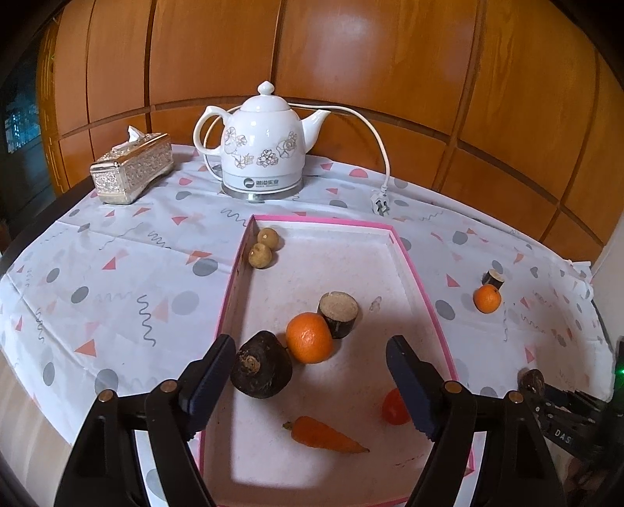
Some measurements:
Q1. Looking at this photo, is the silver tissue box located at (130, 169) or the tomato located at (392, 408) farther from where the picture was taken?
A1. the silver tissue box

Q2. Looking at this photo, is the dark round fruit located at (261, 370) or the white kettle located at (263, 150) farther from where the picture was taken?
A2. the white kettle

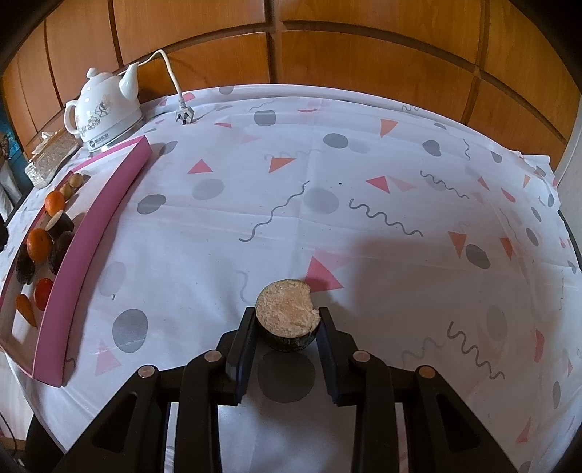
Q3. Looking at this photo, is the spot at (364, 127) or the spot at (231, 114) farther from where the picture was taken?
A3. the spot at (231, 114)

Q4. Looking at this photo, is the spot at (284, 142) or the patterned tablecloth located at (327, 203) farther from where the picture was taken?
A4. the spot at (284, 142)

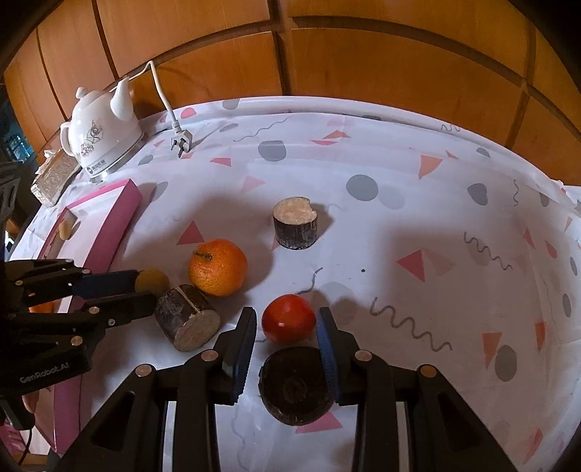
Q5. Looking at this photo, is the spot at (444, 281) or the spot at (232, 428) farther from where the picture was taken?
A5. the spot at (444, 281)

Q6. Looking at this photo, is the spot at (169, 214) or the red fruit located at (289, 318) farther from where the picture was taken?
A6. the spot at (169, 214)

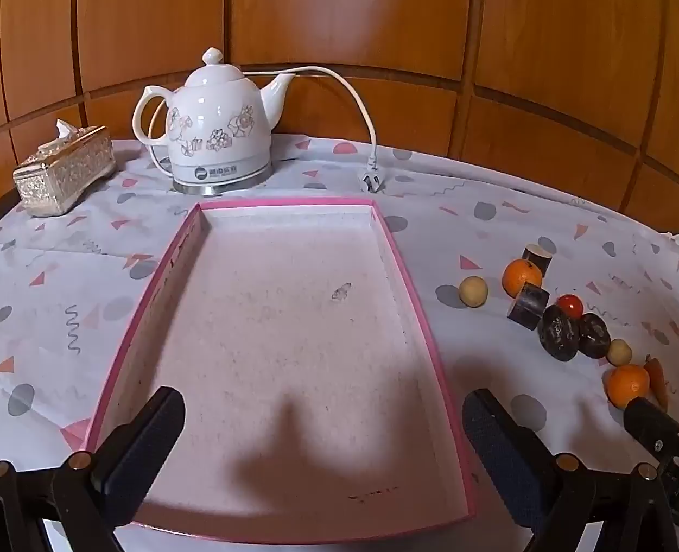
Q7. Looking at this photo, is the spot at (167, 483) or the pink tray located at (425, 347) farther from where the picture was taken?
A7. the pink tray located at (425, 347)

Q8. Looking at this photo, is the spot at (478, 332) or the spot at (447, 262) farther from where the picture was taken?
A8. the spot at (447, 262)

